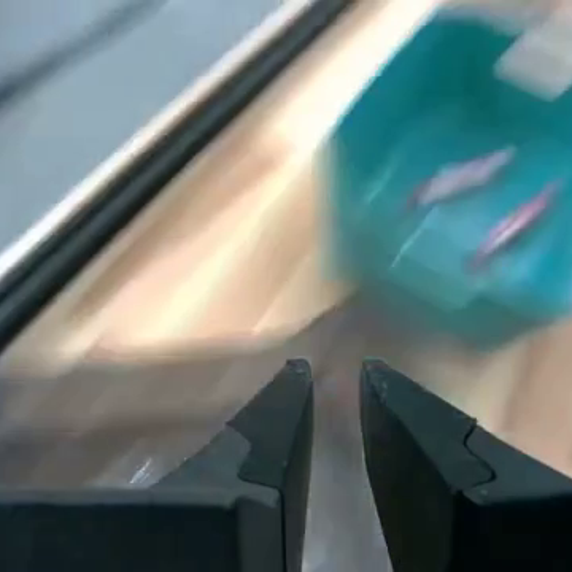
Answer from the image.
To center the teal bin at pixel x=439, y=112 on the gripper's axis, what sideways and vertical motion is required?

Right 9.6 centimetres, up 5.0 centimetres.

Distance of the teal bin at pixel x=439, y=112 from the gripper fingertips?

Roughly 31.4 centimetres.

